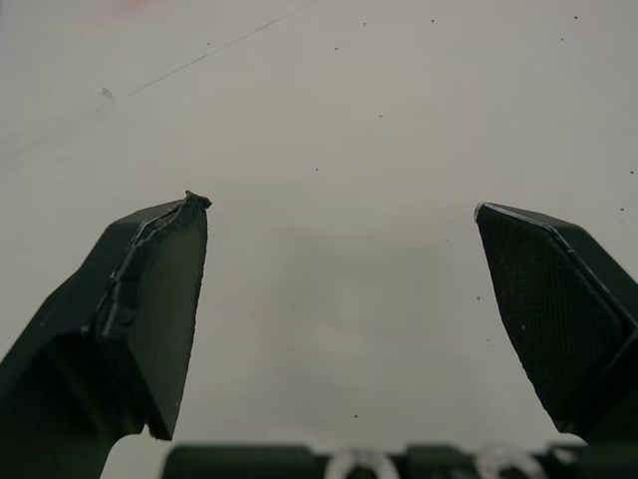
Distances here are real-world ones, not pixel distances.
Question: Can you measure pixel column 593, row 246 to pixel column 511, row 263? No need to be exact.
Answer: Looks like 2 centimetres.

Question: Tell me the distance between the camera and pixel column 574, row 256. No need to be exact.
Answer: Maybe 7 centimetres.

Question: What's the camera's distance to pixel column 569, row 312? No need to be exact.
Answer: About 7 centimetres from the camera.

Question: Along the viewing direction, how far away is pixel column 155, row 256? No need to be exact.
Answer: 7 centimetres, roughly.

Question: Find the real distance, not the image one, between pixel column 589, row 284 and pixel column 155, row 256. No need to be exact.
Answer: That's roughly 7 centimetres.

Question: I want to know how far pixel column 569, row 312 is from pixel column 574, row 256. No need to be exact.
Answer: roughly 1 centimetre

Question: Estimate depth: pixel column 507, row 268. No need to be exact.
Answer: 9 centimetres.

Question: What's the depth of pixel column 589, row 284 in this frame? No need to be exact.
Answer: Around 6 centimetres.

